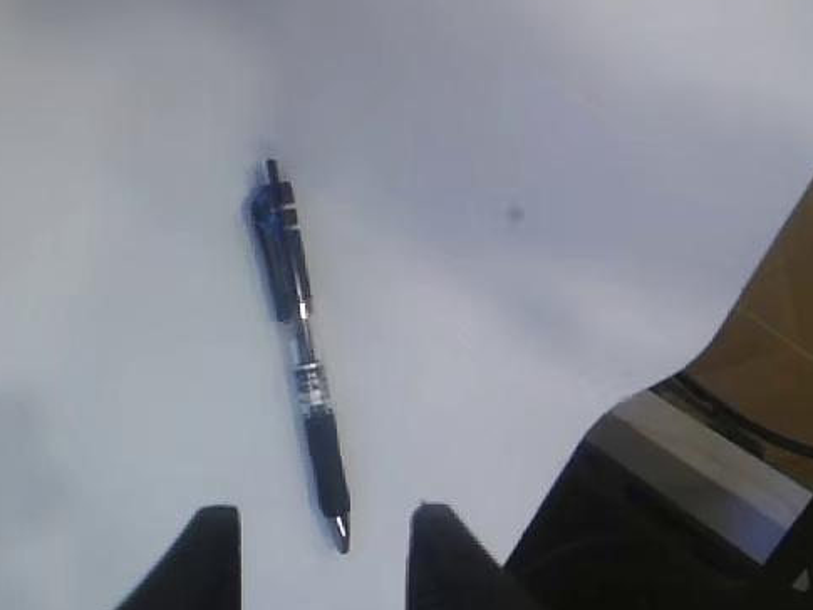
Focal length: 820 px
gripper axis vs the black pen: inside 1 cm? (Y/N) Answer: N
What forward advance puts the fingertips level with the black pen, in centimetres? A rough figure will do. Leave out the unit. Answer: 19
